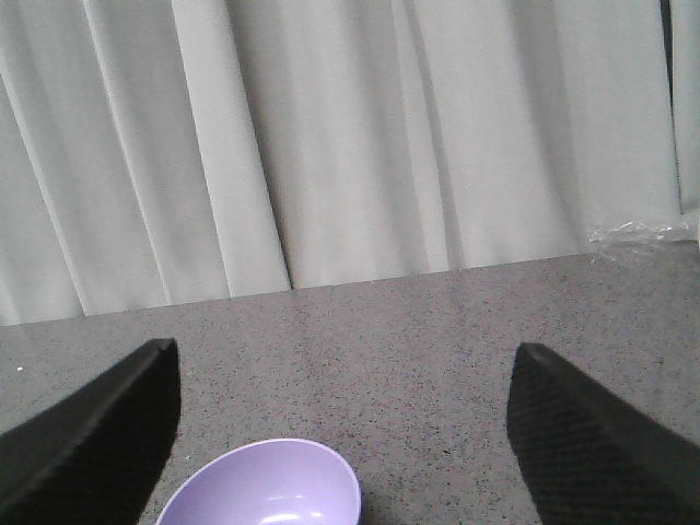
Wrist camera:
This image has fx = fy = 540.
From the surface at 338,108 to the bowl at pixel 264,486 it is 19.3 inches.
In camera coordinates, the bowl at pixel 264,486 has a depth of 15.9 inches.
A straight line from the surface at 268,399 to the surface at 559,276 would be 16.0 inches long.
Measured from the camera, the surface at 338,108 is 28.7 inches away.
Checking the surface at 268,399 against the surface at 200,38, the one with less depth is the surface at 268,399.
